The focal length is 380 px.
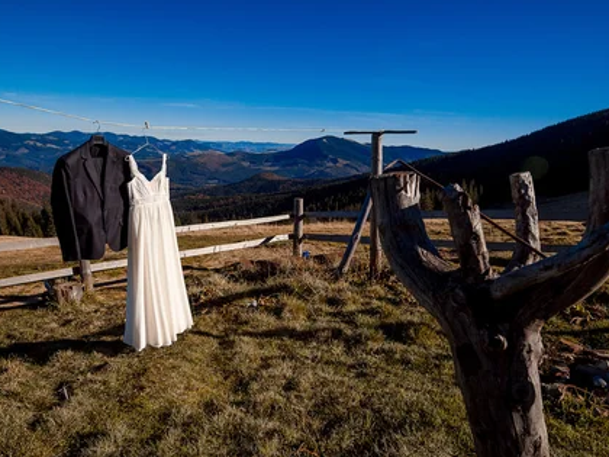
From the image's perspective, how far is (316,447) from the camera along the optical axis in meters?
3.29

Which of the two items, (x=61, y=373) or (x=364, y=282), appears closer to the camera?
(x=61, y=373)

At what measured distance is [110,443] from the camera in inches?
130

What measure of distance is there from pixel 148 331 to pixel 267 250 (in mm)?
6543

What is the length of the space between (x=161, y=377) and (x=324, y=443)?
2.14 meters

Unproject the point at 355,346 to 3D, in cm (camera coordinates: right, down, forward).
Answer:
(72, 165, 535)

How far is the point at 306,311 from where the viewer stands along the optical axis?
21.5 ft

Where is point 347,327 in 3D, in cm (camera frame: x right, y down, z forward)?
(66, 153, 589)

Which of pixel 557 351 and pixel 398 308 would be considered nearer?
pixel 557 351

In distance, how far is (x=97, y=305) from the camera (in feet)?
23.5

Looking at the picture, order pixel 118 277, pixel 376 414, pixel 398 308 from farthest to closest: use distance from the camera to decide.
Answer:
1. pixel 118 277
2. pixel 398 308
3. pixel 376 414

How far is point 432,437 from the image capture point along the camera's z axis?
3.31 metres

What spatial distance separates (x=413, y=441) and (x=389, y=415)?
1.45ft

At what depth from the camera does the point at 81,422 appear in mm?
3666

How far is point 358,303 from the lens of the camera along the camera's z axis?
6809mm

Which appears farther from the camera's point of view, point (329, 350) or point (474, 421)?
point (329, 350)

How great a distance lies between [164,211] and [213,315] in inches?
81.5

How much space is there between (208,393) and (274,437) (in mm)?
1133

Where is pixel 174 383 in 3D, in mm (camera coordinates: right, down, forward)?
(-1464, 1758, 4349)

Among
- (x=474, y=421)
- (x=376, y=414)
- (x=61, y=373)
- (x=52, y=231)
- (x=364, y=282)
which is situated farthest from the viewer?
(x=52, y=231)

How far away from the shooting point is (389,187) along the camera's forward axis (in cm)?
220

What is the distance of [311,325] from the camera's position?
5.99 m

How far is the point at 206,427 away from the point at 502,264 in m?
7.86
